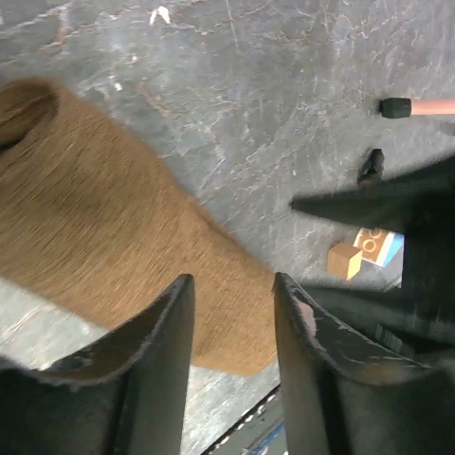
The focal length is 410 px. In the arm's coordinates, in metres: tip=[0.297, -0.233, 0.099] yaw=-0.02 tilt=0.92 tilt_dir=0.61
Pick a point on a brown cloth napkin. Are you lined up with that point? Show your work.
Brown cloth napkin: at (59, 208)
Going straight down, the gripper lands at: (158, 245)
Gap right in the picture ~ -0.042 m
Gap up in the picture ~ 0.029 m
Picture right, in the arm's axes = (cos(yaw), sin(yaw)) = (cos(-0.02), sin(-0.02)) = (1.000, -0.020)
Picture up, in the arm's axes = (-sin(yaw), cos(yaw)) = (0.020, 1.000)
Move = gap right * picture right + gap up * picture up = -0.042 * (1.000, -0.020) + 0.029 * (0.020, 1.000) = (-0.041, 0.030) m
New position = tip + move = (0.297, -0.233) + (-0.041, 0.030) = (0.256, -0.203) m
Distance to move = sqrt((-0.041)**2 + 0.030**2) = 0.051 m
Lined up (within 0.02 m)? 0.051 >= 0.02, so no
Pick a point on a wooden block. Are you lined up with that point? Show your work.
Wooden block: at (344, 260)
Going straight down, the gripper lands at: (158, 245)
Gap right in the picture ~ 0.236 m
Gap up in the picture ~ -0.108 m
Picture right, in the arm's axes = (cos(yaw), sin(yaw)) = (cos(-0.02), sin(-0.02)) = (1.000, -0.020)
Picture up, in the arm's axes = (-sin(yaw), cos(yaw)) = (0.020, 1.000)
Move = gap right * picture right + gap up * picture up = 0.236 * (1.000, -0.020) + (-0.108) * (0.020, 1.000) = (0.234, -0.113) m
New position = tip + move = (0.297, -0.233) + (0.234, -0.113) = (0.531, -0.346) m
Distance to move = sqrt(0.234**2 + (-0.113)**2) = 0.260 m
Lined up (within 0.02 m)? 0.260 >= 0.02, so no
